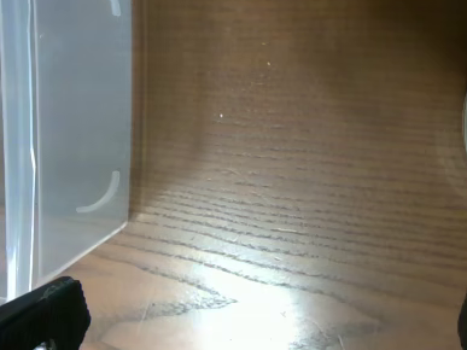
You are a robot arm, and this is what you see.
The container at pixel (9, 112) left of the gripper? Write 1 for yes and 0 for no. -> 1
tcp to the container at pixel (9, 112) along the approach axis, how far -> 14.9 centimeters.
